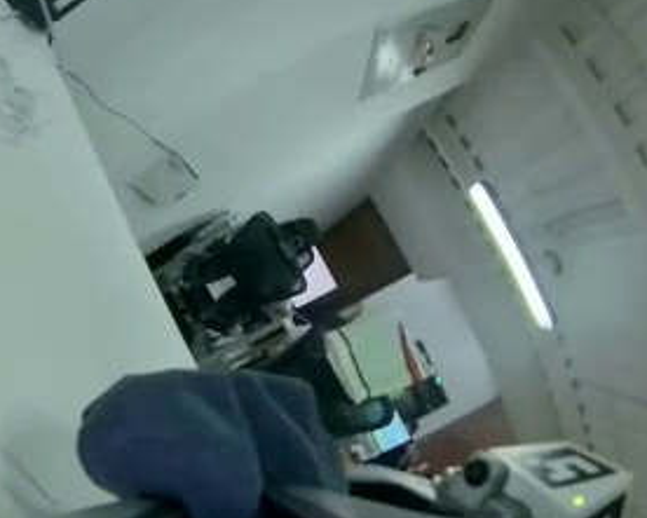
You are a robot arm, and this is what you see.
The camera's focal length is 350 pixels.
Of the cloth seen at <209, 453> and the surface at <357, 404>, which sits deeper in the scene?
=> The surface at <357, 404>
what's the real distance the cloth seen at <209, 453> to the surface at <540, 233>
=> Approx. 3.306 meters
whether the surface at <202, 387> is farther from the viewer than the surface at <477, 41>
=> Nope
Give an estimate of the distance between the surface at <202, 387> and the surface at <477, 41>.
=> Approx. 1.974 meters
